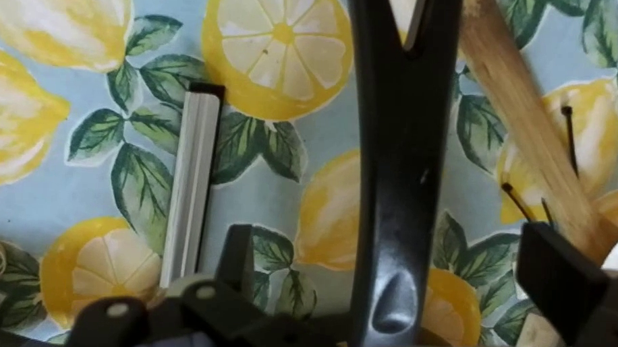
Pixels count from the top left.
(1) Of the two, the surface at (x=140, y=157) and the handle @ (x=401, y=157), which is closest to the camera?
Solution: handle @ (x=401, y=157)
(2) Judge whether the wooden utensil @ (x=525, y=109) lies more than 14 centimeters away from the camera. Return a boolean.
Solution: True
(3) Based on this photo, what's the distance between the surface at (x=408, y=33) and the metal bar @ (x=191, y=177)? (in centimeters) Number only.
Solution: 14.0
(4) I'd like the distance from the camera to the metal bar @ (x=191, y=177). (in centimeters) Number only.
Solution: 24.7
(5) Is the surface at (x=56, y=345) nearer the camera than the surface at (x=370, y=161) is? Return a boolean.
Solution: False
(6) Work out how far the surface at (x=271, y=118) is from the camera's viewpoint. (in centimeters) Number only.
Solution: 25.2
(7) Compute the norm of the vector from the wooden utensil @ (x=525, y=109) to the surface at (x=474, y=89). (in centimeters) Number only.
Solution: 2.9
(8) How far back from the lens is the surface at (x=408, y=33)? (in centimeters) Number only.
Solution: 14.7
